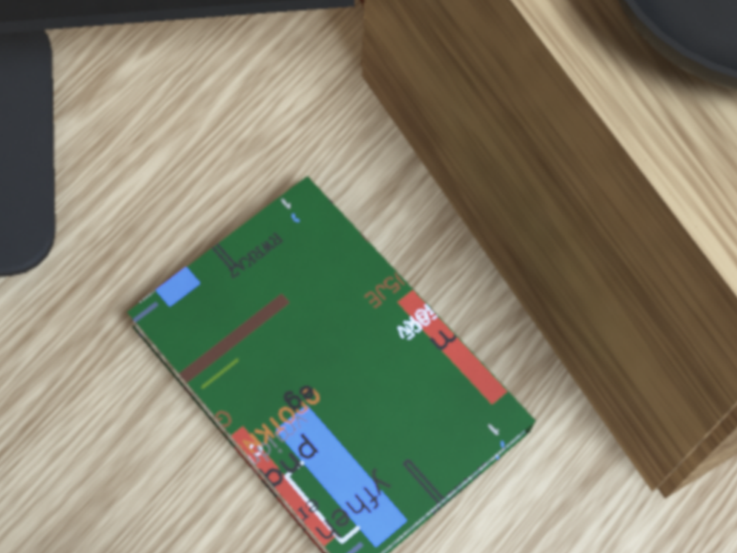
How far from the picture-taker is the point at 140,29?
0.851 meters

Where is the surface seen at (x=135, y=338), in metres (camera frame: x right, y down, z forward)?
(-0.129, 0.035, 0.777)

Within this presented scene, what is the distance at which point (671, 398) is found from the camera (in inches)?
26.17

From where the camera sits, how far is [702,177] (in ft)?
1.877

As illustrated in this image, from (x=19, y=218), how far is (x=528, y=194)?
29.4cm

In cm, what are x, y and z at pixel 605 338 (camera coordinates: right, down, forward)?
(11.8, 3.1, 70.2)

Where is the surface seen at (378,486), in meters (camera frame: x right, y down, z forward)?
(0.005, 0.108, 0.725)

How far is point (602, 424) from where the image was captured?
767 mm

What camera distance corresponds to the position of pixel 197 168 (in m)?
0.817

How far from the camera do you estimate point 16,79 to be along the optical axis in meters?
0.825

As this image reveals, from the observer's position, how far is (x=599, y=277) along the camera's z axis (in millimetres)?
669

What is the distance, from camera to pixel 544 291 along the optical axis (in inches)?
29.40

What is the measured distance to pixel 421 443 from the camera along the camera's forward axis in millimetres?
735

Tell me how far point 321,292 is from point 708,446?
0.222m
